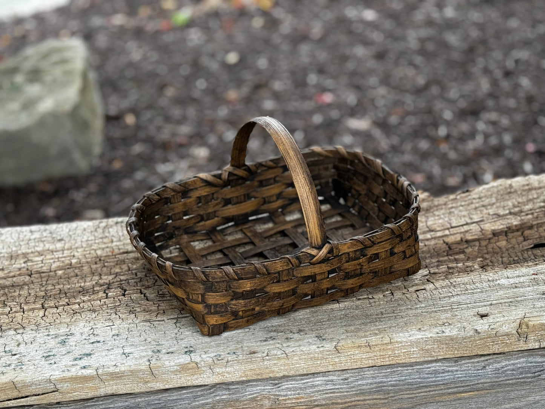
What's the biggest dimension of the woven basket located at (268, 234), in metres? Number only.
0.280
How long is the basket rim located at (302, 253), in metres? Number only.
0.260
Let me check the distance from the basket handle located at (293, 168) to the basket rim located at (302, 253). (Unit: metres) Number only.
0.074
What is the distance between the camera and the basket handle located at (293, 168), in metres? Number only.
0.728
